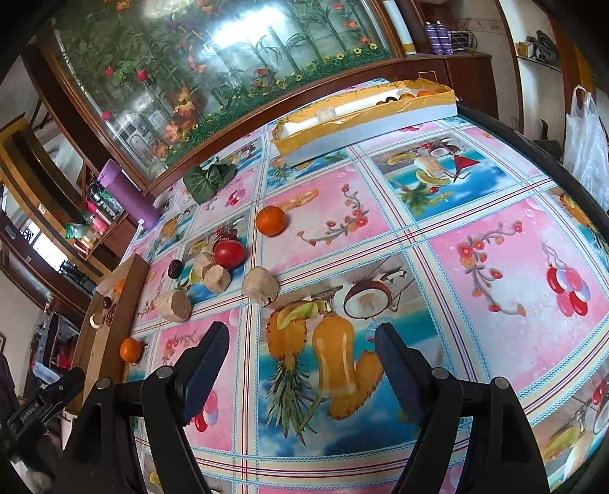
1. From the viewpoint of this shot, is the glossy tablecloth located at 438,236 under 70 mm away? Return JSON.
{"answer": false}
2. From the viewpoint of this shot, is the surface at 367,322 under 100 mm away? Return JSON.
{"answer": false}
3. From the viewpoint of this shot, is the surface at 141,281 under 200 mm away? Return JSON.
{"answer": false}
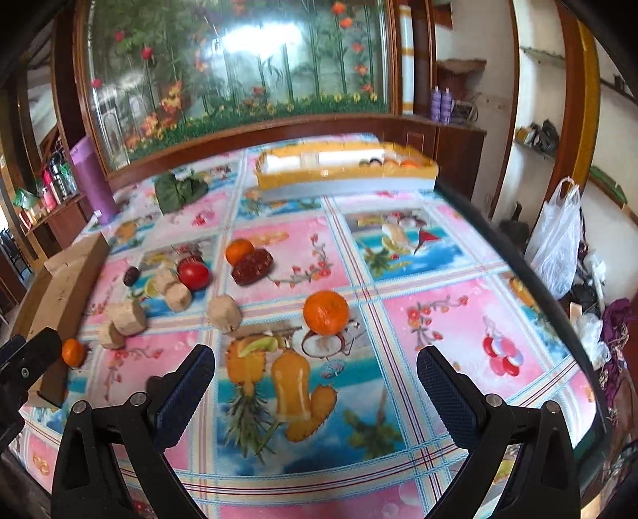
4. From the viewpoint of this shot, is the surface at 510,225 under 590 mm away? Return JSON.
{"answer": false}
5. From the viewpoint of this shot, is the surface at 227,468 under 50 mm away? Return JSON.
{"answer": false}
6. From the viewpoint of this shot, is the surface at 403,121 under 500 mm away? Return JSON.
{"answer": false}
